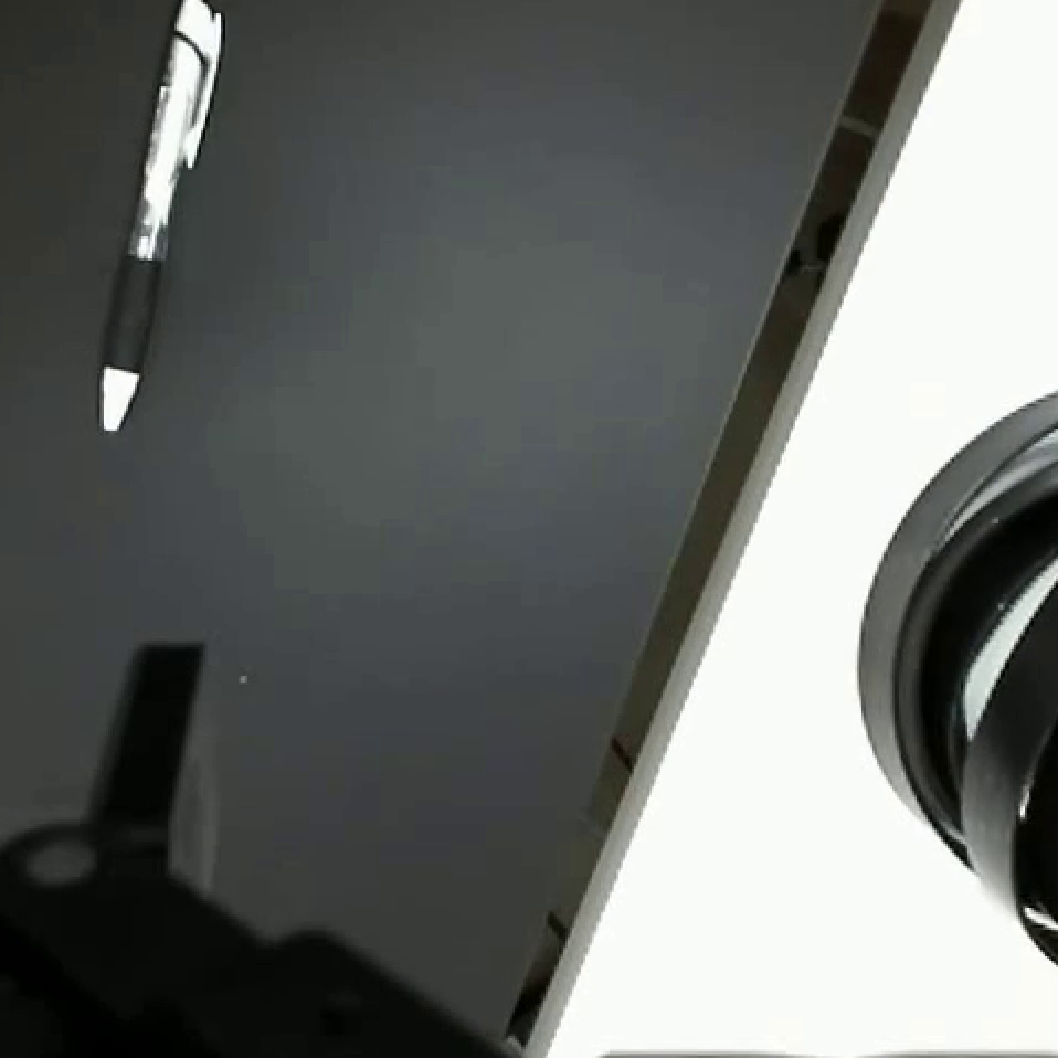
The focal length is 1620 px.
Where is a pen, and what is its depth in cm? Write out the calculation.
Position in the image: (202, 34)
Edge pixels: (107, 428), (206, 2)
Apparent span = √((206 − 107)² + (428 − 2)²) = 437 px
True span ≈ 13.1 cm
Depth = focal length × true span ÷ apparent span = 1620 × 13.1 ÷ 437 = 48.6 cm
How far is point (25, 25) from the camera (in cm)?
47.7
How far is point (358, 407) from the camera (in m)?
0.52
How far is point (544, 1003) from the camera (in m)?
0.60
